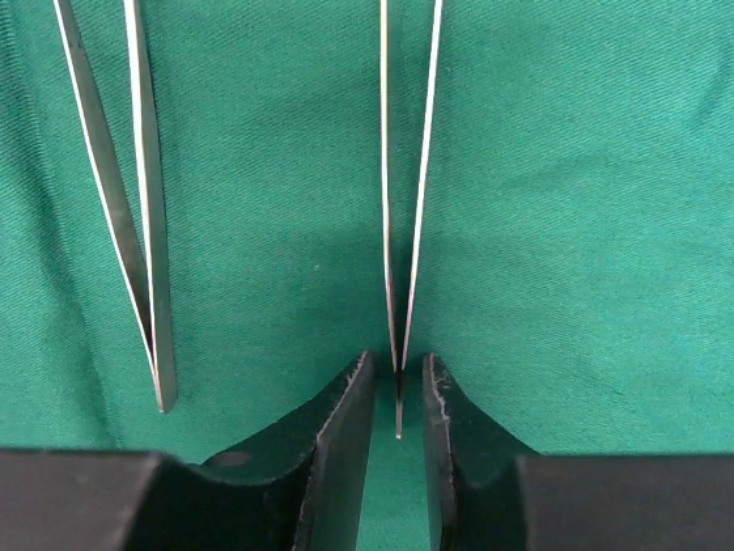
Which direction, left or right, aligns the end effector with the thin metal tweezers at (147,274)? left
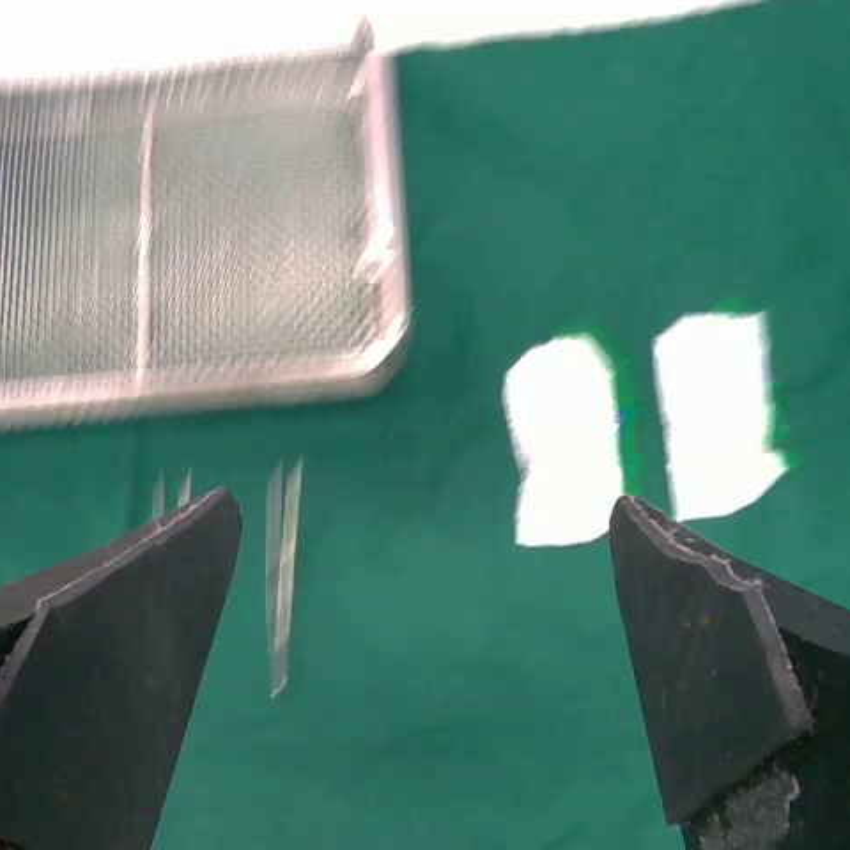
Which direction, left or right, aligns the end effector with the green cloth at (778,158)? right
